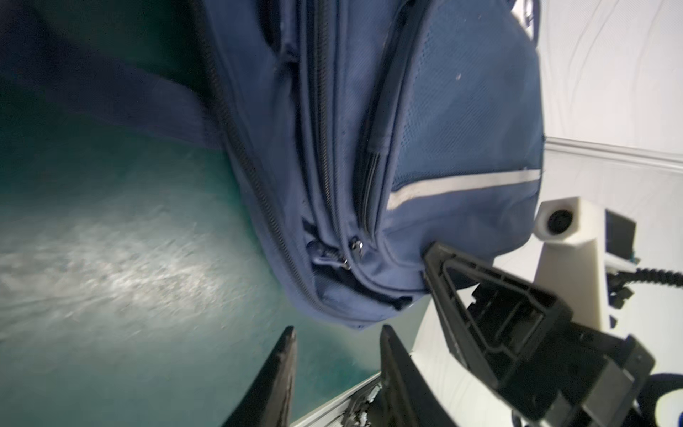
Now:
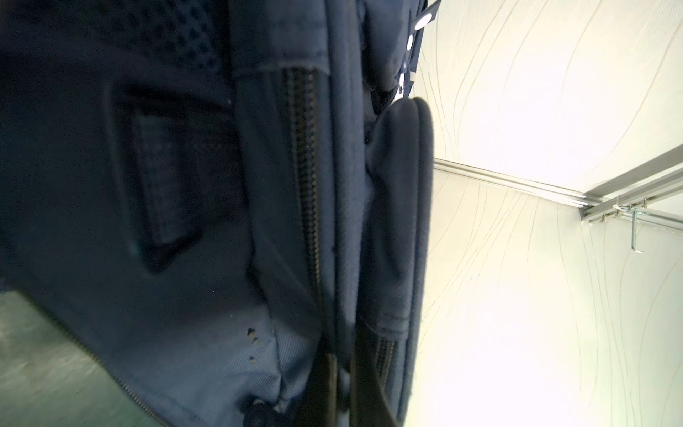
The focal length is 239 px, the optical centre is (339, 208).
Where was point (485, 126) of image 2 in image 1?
[609, 91]
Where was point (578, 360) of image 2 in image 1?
out of view
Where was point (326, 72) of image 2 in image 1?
out of view
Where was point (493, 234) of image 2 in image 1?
hidden
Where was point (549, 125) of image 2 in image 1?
out of view
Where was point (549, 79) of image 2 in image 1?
out of view
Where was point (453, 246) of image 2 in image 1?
hidden
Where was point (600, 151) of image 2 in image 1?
out of view
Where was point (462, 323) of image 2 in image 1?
hidden
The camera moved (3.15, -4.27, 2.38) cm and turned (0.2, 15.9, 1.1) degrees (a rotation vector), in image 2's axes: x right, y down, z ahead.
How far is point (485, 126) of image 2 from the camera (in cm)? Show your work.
In image 1: (609, 91)
Lens distortion: small, but non-square pixels can throw off triangulation
Depth by eye ≈ 64.8 cm
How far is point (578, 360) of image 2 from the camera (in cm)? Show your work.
In image 1: out of view, so can't triangulate
Depth by eye ≈ 60.5 cm
